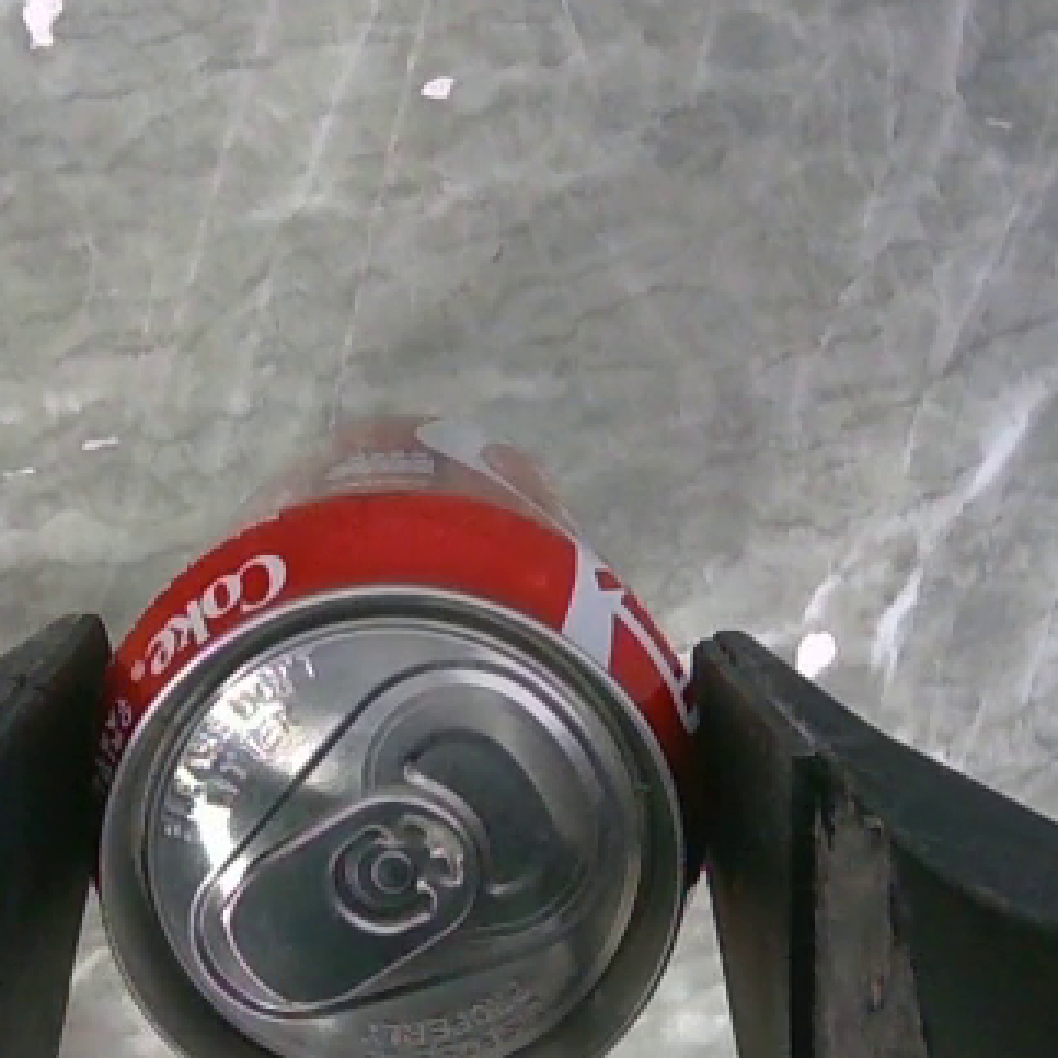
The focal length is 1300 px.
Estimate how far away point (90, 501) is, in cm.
25.4
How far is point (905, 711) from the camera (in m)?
0.260
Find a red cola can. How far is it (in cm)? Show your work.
Pixel: (395, 747)
Edge pixels: (195, 563), (599, 1056)
Size in the image = sqrt((599 - 195)**2 + (1056 - 563)**2) = 637 px
True size ~ 6.1 cm
Depth = focal length * true size / size in the image = 1300 * 6.1 / 637 = 12.4 cm
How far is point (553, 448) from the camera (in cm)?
25.4
